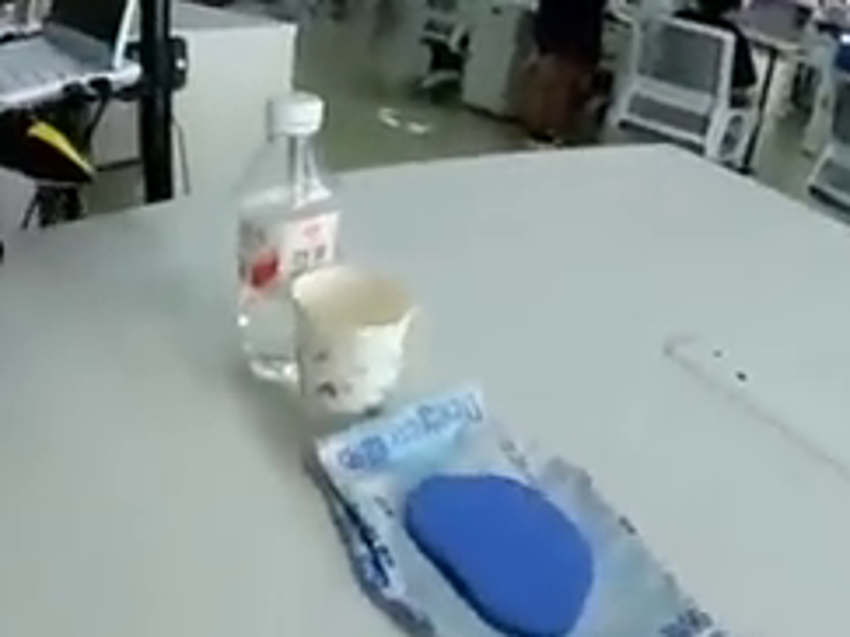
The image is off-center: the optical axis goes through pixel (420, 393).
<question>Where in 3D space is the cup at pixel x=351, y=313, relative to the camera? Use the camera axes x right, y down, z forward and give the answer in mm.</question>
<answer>(-55, -46, 397)</answer>
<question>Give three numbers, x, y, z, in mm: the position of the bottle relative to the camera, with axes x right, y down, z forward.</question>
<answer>(-93, -107, 401)</answer>
